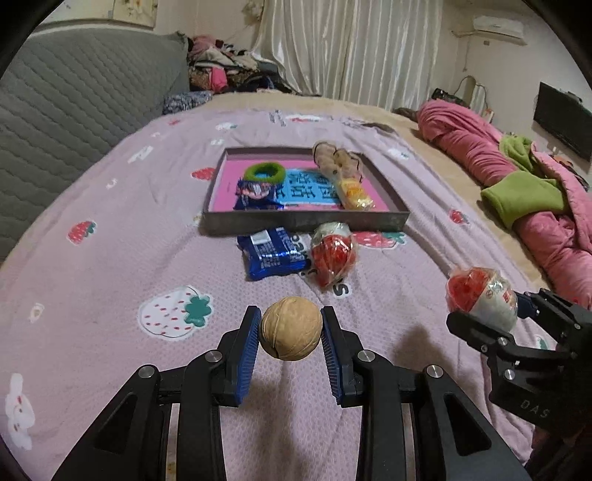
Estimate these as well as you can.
Reading the image line by line, starting at the top like a page of text, which of the tan walnut or the yellow snack comes earlier?
=> the yellow snack
For a time-of-flight sensor at the lens, would the beige plush or the blue biscuit packet at (272, 254) return its echo later? Answer the beige plush or the blue biscuit packet at (272, 254).
=> the beige plush
Which wording, farther from or closer to, turns 'the small blue packet at (255, 194) is ___ the lens than the tan walnut' into an incorrect statement?
=> closer to
After a horizontal flip of the picture, would the yellow snack sit further to the left or right than the small blue packet at (255, 194)?
=> left
Which way should a wrist camera swing, left or right, to re-center its view from the small blue packet at (255, 194) to the yellow snack?
=> right
